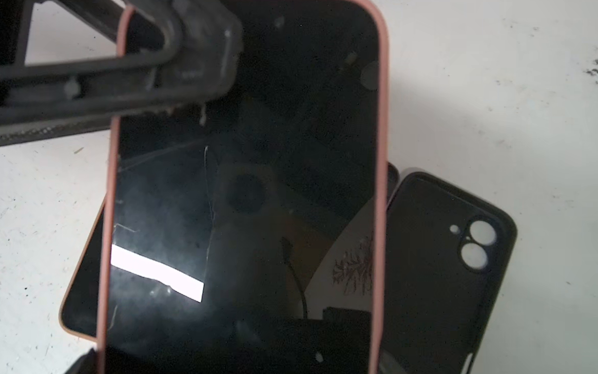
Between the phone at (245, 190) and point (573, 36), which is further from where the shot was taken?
Probably point (573, 36).
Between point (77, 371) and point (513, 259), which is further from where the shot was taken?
Probably point (513, 259).
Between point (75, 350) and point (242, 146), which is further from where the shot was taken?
Probably point (75, 350).
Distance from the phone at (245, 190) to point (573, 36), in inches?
I'd say 15.0 in.
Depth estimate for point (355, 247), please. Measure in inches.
Around 3.7 in.
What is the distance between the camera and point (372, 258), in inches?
Close to 3.7 in.
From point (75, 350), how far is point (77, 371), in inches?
It's about 6.4 in.
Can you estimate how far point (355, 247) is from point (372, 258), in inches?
Roughly 0.2 in in a straight line.
